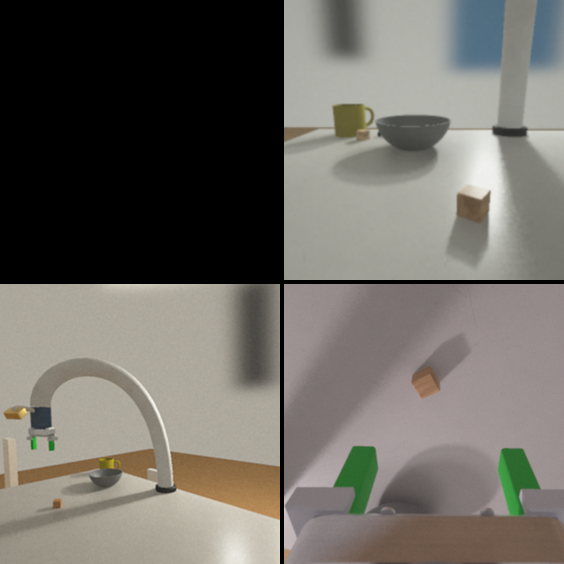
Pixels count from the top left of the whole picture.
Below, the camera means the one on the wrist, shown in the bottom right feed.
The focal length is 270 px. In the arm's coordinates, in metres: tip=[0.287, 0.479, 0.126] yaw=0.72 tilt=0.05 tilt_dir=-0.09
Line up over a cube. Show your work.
Cube: pixel (425, 382)
Going straight down, the gripper lands at: (434, 343)
Error right in the picture ~ -0.011 m
Error up in the picture ~ -0.041 m
Picture right, in the arm's axes = (cos(yaw), sin(yaw)) = (cos(0.72), sin(0.72)) = (0.752, 0.659)
Picture up, in the arm's axes = (-sin(yaw), cos(yaw)) = (-0.659, 0.752)
Move = error right * picture right + error up * picture up = -0.011 * (0.752, 0.659) + (-0.041) * (-0.659, 0.752) = (0.019, -0.038) m
Goal = tip + move = (0.287, 0.479) + (0.019, -0.038) = (0.306, 0.441) m
Distance to move = sqrt(0.019**2 + (-0.038)**2) = 0.042 m
Lined up before the move (within 0.02 m)? 0.042 >= 0.02, so no
